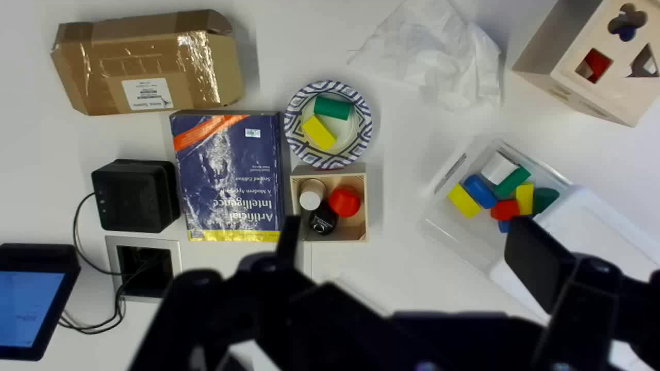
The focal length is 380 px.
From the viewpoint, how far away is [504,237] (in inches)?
28.47

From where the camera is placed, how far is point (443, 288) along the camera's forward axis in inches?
30.72

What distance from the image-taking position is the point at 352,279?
789mm

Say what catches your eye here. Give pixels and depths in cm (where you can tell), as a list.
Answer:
- clear bin [454,232]
- shape-sorter cube [608,77]: 50.2 cm
- small wooden box [362,206]: 71.7 cm
- blue book [227,175]: 68.3 cm
- patterned bowl [366,126]: 64.7 cm

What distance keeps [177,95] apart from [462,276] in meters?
0.64

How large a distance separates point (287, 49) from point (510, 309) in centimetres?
67.8

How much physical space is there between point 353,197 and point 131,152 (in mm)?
437

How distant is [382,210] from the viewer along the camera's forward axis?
732mm

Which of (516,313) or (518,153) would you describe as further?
(516,313)

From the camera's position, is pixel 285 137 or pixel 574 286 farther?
pixel 285 137

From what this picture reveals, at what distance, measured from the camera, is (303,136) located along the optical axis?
68.1 centimetres

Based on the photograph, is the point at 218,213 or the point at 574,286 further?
the point at 218,213

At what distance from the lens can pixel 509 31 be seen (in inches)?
23.99

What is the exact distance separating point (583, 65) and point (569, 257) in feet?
1.71

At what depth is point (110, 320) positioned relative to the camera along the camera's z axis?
0.88 m

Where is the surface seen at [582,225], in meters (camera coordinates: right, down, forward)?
(0.388, 0.060, 0.586)

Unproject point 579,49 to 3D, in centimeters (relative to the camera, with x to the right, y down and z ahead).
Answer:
(31.8, -17.7, 48.6)

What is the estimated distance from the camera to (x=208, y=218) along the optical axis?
71.4cm
